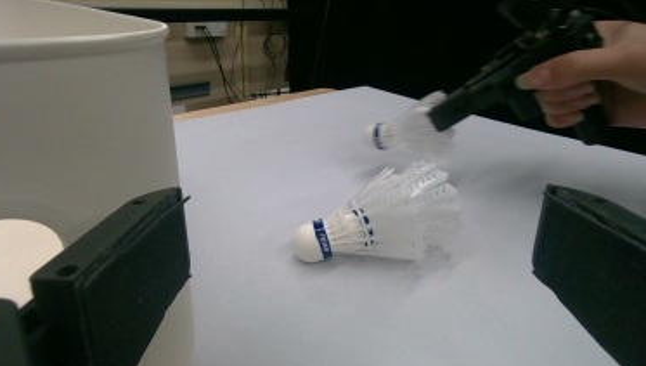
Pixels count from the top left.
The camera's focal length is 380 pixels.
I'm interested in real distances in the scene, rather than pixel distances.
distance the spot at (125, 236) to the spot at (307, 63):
1580 millimeters
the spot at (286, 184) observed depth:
347 millimeters
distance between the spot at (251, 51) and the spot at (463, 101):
1545 millimeters
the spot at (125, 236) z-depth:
67 millimeters
